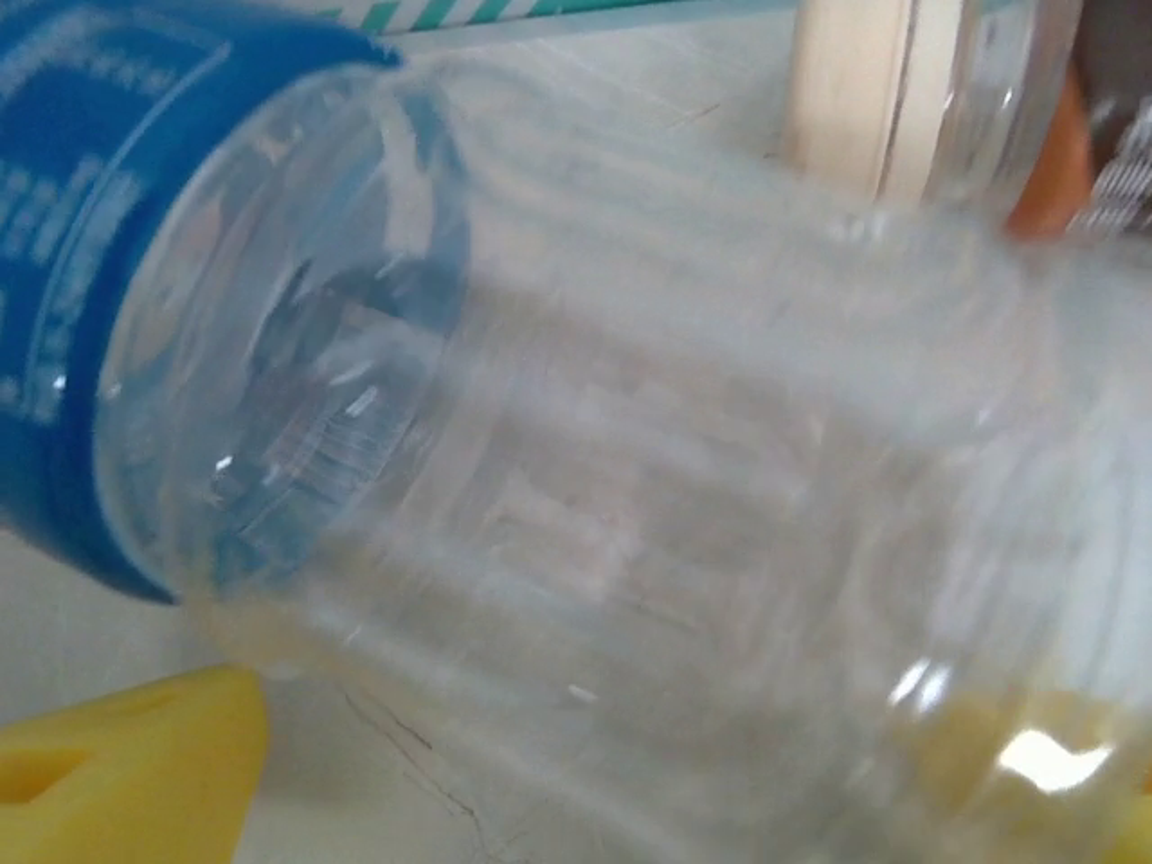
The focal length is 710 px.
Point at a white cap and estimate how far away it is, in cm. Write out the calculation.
Pixel: (873, 62)
Opposite edges: (791, 88), (948, 102)
Size in the image = √((948 - 791)² + (102 - 88)²) = 158 px
Actual size ≈ 2.4 cm
Depth = focal length × actual size / size in the image = 710 × 2.4 / 158 = 10.8 cm
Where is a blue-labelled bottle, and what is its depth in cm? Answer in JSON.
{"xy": [713, 495], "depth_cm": 10.4}
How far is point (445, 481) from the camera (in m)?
0.110
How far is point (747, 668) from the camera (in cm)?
9.8
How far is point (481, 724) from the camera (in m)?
0.100
